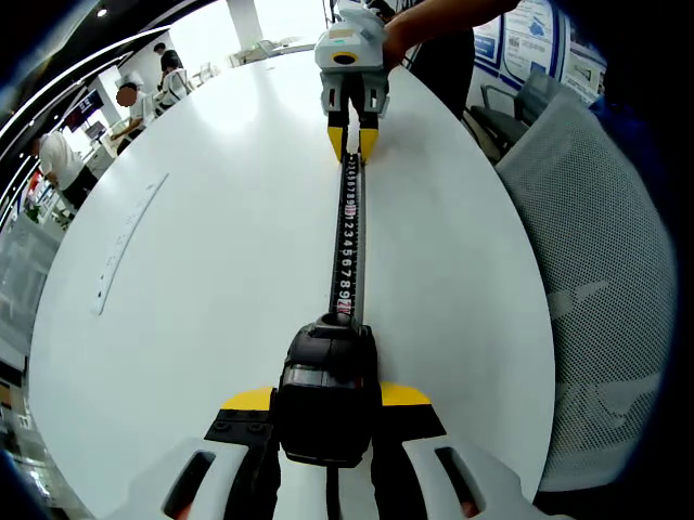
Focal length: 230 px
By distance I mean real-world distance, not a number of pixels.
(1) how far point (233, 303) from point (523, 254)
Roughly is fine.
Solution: Somewhere around 32 centimetres.
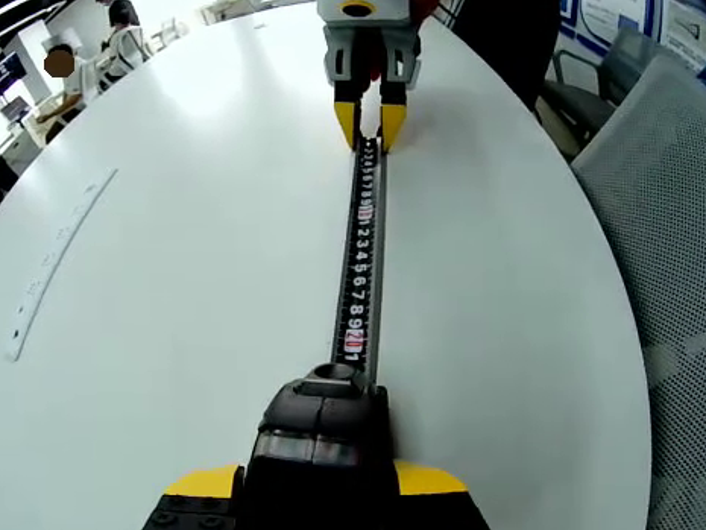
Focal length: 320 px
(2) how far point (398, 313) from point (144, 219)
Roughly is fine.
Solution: Somewhere around 27 centimetres.
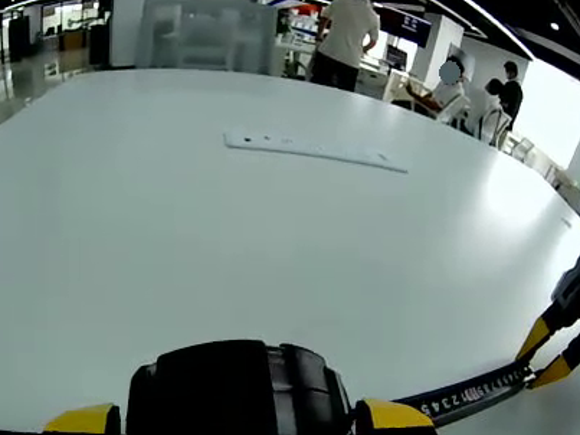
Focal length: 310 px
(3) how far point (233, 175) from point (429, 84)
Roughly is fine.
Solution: Somewhere around 514 centimetres.
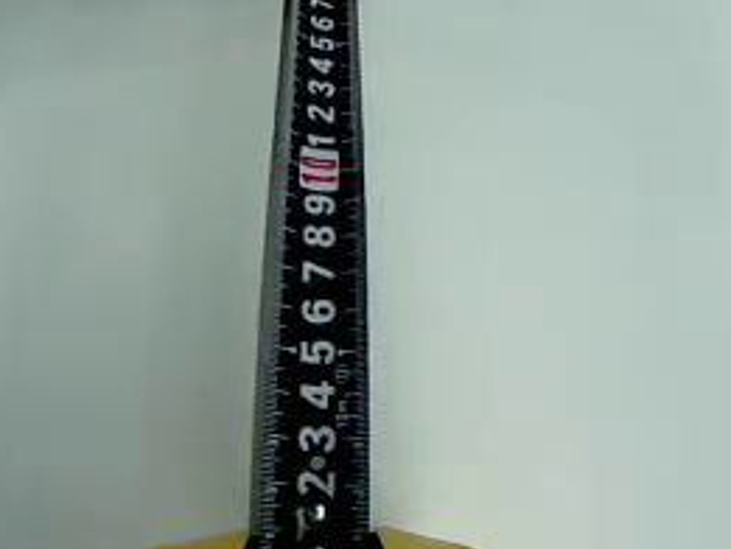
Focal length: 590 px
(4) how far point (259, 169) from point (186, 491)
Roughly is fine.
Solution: Somewhere around 9 centimetres.
